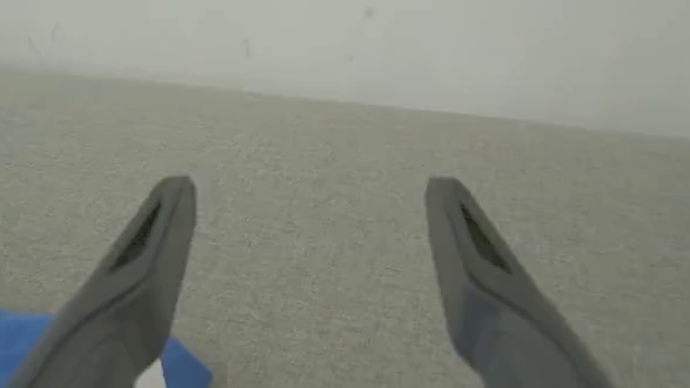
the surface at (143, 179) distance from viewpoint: 35.3 centimetres
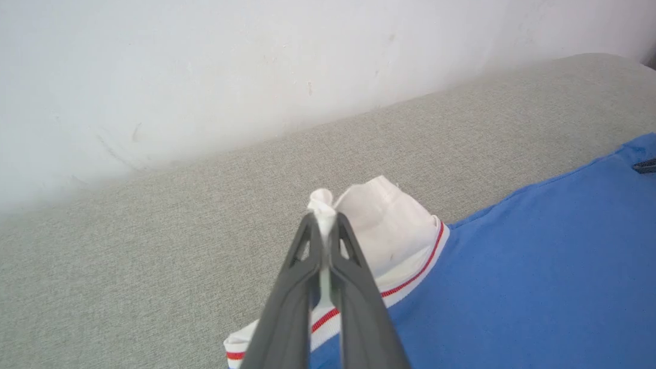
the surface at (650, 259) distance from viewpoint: 20.7 centimetres
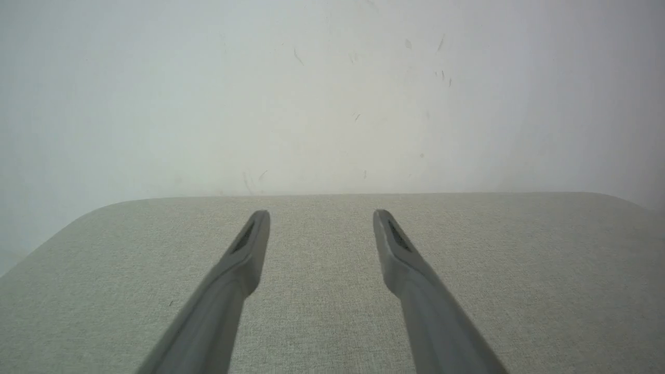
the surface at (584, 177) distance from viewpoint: 62.5 centimetres
